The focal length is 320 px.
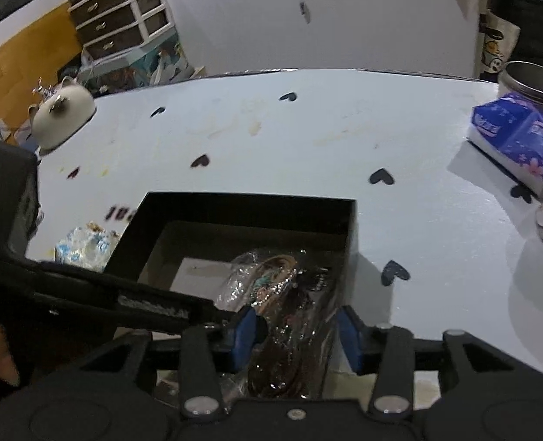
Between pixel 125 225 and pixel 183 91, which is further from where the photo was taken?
pixel 183 91

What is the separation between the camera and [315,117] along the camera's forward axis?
437mm

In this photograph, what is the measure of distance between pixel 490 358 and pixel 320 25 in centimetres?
119.7

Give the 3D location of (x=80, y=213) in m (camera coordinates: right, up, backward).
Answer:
(-0.300, 0.013, -0.444)

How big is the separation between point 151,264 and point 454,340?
0.298 meters

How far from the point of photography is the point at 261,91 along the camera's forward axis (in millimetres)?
525

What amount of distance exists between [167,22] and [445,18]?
41.98 inches

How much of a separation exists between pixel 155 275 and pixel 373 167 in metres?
0.266

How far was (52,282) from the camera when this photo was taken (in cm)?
11.3

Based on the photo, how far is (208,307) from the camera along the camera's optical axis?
0.147m

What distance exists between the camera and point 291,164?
38.6 centimetres

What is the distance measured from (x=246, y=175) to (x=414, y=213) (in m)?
0.203

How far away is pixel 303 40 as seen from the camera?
107.1 cm

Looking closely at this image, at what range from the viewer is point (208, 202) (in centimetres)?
29.1

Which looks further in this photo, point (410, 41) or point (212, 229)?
point (410, 41)

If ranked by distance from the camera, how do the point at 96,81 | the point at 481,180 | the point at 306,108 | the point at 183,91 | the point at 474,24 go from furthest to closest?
the point at 96,81
the point at 474,24
the point at 183,91
the point at 306,108
the point at 481,180

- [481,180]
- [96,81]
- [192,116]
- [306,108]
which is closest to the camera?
[481,180]

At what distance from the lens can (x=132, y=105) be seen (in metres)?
0.647

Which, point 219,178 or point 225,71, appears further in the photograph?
point 225,71

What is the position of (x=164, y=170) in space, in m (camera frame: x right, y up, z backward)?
(-0.156, 0.072, -0.447)

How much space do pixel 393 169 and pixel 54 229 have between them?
0.506 m

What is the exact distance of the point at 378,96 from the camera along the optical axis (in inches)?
17.25

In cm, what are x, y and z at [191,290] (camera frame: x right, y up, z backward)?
(-7.9, -6.7, -30.4)
